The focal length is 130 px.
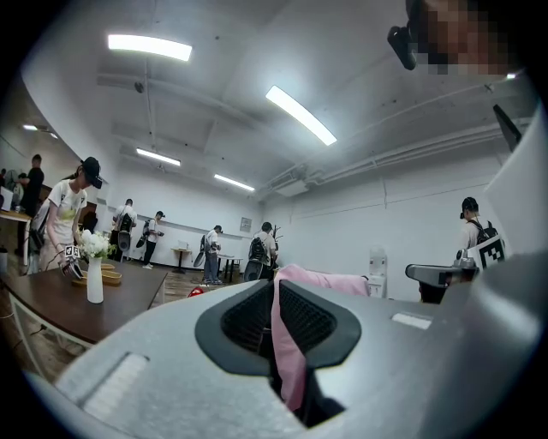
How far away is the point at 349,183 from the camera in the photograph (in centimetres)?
285.4

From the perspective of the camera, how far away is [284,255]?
13.399 ft

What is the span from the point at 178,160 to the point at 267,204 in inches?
152.54

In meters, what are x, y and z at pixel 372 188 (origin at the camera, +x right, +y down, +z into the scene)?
(2.127, -0.642, 2.376)

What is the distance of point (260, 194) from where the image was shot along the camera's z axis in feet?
16.75

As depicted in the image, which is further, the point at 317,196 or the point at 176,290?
the point at 317,196

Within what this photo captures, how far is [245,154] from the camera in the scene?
3.43 metres

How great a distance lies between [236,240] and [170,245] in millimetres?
2462

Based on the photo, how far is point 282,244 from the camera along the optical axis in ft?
14.21

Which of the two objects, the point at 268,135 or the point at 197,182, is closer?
the point at 268,135

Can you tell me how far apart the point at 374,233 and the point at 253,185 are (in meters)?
4.03

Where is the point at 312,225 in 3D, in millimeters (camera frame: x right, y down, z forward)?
(1087, 203, 3509)

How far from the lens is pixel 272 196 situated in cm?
555.2

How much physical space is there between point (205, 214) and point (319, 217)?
3959 mm

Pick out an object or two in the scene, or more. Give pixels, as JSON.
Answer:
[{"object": "garment", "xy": [329, 281]}]

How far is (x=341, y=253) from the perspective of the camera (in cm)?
264.3

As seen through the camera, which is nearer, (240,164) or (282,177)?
(282,177)

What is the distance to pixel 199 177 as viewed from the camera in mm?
4124
